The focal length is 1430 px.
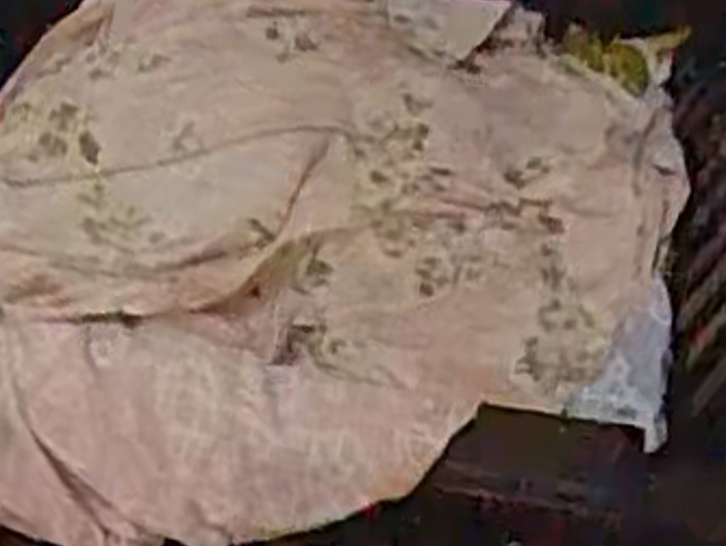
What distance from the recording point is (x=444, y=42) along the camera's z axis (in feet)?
4.34

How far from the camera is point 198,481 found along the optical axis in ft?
2.86

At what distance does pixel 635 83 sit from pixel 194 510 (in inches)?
26.01

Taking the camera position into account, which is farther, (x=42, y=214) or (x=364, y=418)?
(x=42, y=214)

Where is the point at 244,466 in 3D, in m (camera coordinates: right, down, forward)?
(-0.072, 0.118, 0.872)

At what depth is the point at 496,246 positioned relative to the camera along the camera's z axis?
1140mm

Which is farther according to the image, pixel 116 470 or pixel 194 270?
pixel 194 270

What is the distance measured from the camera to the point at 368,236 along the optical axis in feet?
3.81

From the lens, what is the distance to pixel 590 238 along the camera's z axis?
3.851 feet

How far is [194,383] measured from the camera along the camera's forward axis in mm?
885

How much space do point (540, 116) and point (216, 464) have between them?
1.715 feet

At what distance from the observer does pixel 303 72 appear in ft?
4.36

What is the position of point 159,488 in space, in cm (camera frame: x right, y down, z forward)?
(-12.5, 13.2, 87.1)

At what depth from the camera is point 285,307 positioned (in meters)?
1.07

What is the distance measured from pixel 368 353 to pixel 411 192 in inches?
8.18

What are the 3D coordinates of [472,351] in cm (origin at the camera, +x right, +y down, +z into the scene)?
(7.9, 5.7, 105.3)

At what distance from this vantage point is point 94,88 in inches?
52.64

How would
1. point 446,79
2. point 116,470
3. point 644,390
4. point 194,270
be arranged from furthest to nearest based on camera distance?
point 446,79
point 194,270
point 644,390
point 116,470

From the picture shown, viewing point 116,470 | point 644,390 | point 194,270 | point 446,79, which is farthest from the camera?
point 446,79

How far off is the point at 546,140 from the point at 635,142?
0.08 meters

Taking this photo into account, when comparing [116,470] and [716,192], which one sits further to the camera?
[716,192]

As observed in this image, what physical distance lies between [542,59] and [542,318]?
33.9cm

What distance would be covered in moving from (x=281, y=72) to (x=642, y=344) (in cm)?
47.1
